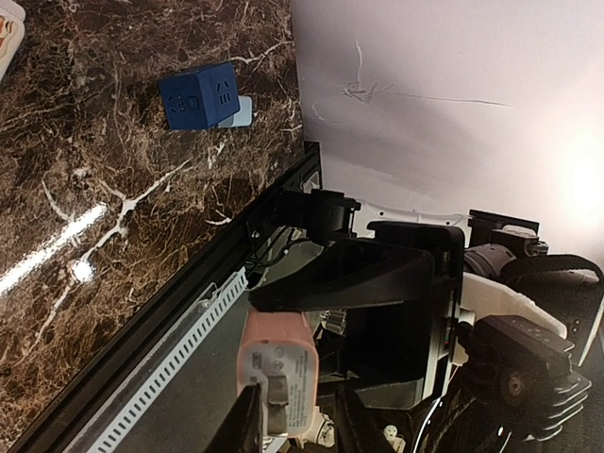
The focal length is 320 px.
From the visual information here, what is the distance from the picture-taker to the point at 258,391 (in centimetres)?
8.8

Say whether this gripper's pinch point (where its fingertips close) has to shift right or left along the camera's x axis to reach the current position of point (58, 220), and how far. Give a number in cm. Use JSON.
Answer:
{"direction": "left", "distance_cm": 20.6}

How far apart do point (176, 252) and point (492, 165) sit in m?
0.59

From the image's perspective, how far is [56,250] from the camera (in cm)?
23.1

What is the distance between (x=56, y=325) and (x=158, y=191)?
0.18m

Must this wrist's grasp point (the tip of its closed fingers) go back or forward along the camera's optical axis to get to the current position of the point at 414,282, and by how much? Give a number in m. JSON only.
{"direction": "forward", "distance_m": 0.042}

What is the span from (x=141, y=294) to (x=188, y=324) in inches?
3.95

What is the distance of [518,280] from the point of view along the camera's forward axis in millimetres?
173

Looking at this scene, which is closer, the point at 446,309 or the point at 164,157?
the point at 446,309

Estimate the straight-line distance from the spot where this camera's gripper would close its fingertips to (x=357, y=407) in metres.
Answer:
0.02

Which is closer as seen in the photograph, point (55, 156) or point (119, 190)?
point (55, 156)

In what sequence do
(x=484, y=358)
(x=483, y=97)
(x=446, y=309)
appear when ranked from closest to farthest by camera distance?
(x=484, y=358)
(x=446, y=309)
(x=483, y=97)

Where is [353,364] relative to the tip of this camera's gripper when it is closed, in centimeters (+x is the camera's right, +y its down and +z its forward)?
(3.1, 2.3, 7.7)

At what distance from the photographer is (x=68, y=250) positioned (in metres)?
0.24

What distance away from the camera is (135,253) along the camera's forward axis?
31.7 cm

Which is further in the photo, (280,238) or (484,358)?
(280,238)

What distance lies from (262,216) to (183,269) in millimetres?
177

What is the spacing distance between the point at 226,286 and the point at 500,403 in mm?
428

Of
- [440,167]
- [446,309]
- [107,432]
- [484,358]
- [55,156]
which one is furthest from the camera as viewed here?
[440,167]

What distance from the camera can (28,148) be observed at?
191 millimetres

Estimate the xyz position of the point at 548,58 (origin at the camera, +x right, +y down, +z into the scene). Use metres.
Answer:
(0.448, -0.298, 0.391)

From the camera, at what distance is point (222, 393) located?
0.52 metres

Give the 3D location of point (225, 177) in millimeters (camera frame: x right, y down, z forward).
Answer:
(-95, -69, 440)

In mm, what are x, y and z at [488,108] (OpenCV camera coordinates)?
(361, -222, 499)

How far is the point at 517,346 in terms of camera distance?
91mm

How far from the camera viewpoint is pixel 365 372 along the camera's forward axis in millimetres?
156

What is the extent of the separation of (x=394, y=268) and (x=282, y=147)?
46.9 centimetres
